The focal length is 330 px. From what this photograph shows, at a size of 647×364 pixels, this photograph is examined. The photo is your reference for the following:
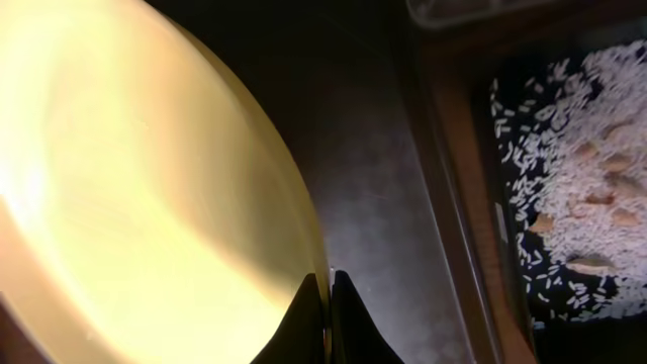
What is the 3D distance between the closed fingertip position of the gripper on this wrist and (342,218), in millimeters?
121

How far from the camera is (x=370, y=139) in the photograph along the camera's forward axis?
0.208 m

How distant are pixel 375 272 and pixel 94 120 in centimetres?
17.6

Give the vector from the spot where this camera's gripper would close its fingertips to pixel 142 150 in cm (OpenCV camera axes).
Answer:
(-7.3, -4.7, 3.9)

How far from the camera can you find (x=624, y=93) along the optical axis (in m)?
0.192

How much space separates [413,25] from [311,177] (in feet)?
0.367

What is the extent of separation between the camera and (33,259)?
6.32 inches

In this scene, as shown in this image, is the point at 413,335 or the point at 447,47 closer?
the point at 447,47

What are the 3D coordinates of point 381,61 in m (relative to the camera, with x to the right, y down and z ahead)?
(0.038, -0.073, 0.202)

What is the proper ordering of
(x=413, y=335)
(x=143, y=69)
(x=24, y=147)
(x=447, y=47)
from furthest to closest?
1. (x=413, y=335)
2. (x=447, y=47)
3. (x=24, y=147)
4. (x=143, y=69)

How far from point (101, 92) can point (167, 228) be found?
60 millimetres

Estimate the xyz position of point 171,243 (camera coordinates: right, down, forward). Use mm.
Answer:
(-66, 28, 145)

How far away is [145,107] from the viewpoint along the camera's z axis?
0.123 meters

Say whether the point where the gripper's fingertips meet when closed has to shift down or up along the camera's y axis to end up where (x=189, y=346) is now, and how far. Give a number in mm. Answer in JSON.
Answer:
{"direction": "down", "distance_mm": 43}

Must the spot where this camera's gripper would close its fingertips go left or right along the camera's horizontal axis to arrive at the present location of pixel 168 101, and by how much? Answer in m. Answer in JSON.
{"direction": "left", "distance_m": 0.055}

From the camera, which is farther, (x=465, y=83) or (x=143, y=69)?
(x=465, y=83)

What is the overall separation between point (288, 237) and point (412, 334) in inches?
6.07

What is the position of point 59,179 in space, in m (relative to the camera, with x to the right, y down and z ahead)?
(-0.122, 0.000, 0.152)

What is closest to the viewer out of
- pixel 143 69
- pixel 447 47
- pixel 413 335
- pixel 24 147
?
pixel 143 69

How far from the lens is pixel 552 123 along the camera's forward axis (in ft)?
0.647

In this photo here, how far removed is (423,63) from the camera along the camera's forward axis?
20.0 centimetres

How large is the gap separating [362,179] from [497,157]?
85 millimetres

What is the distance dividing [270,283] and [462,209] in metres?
0.140

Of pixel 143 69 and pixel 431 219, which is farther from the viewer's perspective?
pixel 431 219

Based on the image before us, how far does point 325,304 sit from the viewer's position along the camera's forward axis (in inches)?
2.98

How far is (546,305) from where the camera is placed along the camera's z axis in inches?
8.29

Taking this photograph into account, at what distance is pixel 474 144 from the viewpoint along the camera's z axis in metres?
0.204
